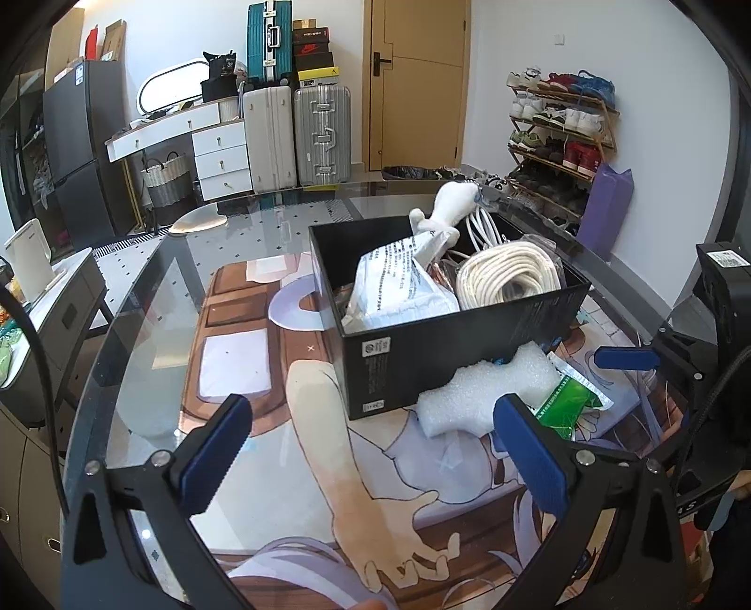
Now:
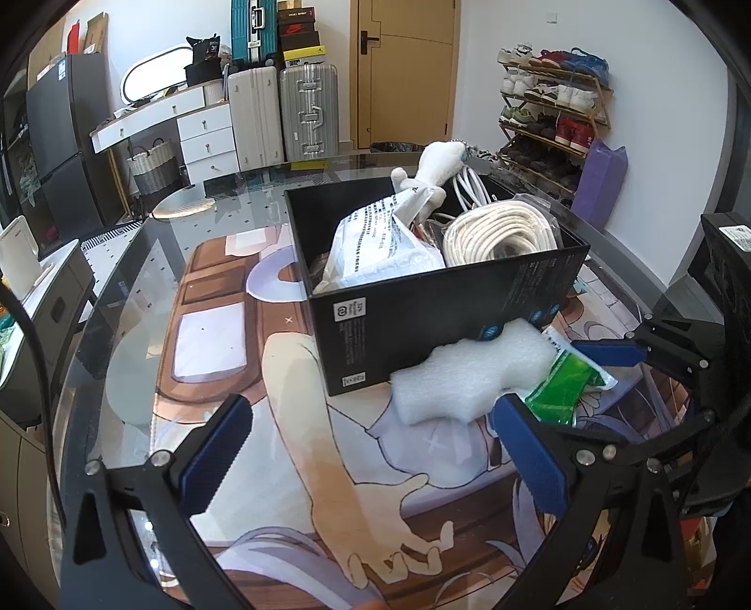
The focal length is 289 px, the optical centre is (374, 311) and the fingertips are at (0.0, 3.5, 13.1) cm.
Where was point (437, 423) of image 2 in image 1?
[448, 444]
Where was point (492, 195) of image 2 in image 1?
[502, 234]
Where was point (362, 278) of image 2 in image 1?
[385, 317]
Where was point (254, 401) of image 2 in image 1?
[279, 422]
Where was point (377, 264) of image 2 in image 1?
[399, 305]
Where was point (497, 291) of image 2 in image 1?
[505, 327]
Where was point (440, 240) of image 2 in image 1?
[454, 279]
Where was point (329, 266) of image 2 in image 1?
[352, 302]
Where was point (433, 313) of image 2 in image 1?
[448, 346]
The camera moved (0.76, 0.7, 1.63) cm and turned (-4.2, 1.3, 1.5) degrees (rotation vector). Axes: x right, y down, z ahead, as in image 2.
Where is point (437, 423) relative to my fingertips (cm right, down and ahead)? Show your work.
In image 1: (448, 444)
Lens distortion: too large to triangulate
Estimated depth ≈ 14.5 cm
Right of the camera ≈ 3.4 cm
Down from the camera ≈ 6.0 cm
From the fingertips = (right, down, depth) − fingertips = (3.4, 6.0, 14.5) − (0.0, 3.5, 13.1) = (3.4, 2.5, 1.4) cm
Is that point where the fingertips would close? no
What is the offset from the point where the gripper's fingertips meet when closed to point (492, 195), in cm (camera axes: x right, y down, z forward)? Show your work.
In image 1: (502, 234)
Lens distortion: too large to triangulate
Estimated depth ≈ 21.9 cm
Right of the camera ≈ 10.1 cm
Down from the camera ≈ -10.0 cm
From the fingertips = (right, down, depth) − fingertips = (10.1, -10.0, 21.9) − (0.0, 3.5, 13.1) = (10.1, -13.5, 8.8) cm
Is that point where the fingertips would close? no
